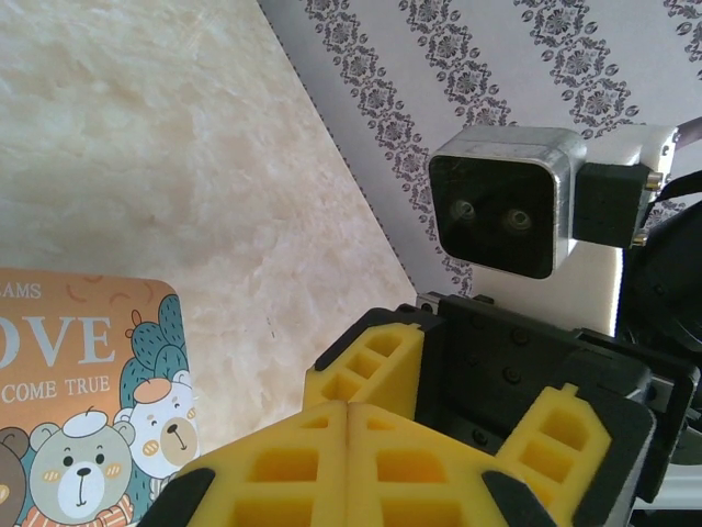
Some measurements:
**Can you tell if the surface at (380, 381) is closer to the camera than the surface at (247, 342)?**
yes

**How far does the camera sit from the surface at (566, 489), in cm? Round it. Leave out the unit.**
10

**How far from the camera would you say the surface at (279, 385) is, in cm? Round it. Leave out the unit.**
41

**I need to know if the surface at (480, 177) is closer than 21 cm to the camera.**
yes

**what depth is the surface at (161, 326) at
(Unit: cm) Round it. Leave out the unit.**
26

